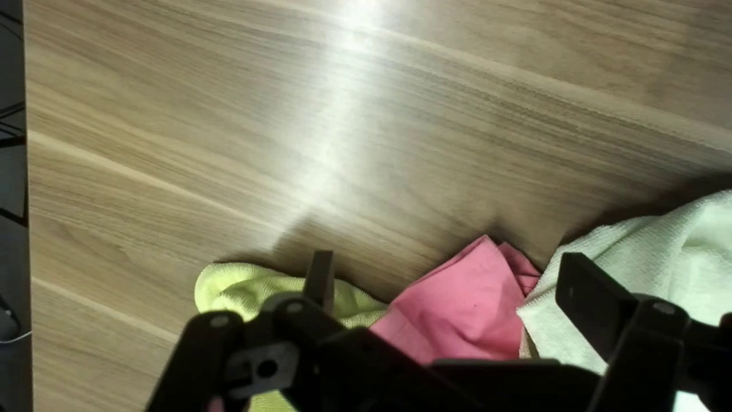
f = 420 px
What distance separates the point at (15, 272) from the point at (171, 283)? [centimeters] Reply in plain English.
The point at (15, 272) and the point at (171, 283) are 155.5 centimeters apart.

How far back from the lens is the point at (15, 272)? [centimeters] Reply in plain English.
The camera sees the point at (15, 272) at a depth of 151.7 centimeters.

I need to know which is nearer the camera, the point at (318, 166) or the point at (134, 294). Reply in plain English.
Depth-wise, of the point at (318, 166) and the point at (134, 294), the nearer is the point at (318, 166).

the point at (222, 193) or the point at (591, 164) nearer to camera
Reply in plain English.
Between the point at (591, 164) and the point at (222, 193), the nearer to the camera turns out to be the point at (591, 164).

What is the distance between the camera and the point at (159, 66)? [centimeters] Reply in plain English.
The camera's distance to the point at (159, 66) comes out to 34.2 centimeters.

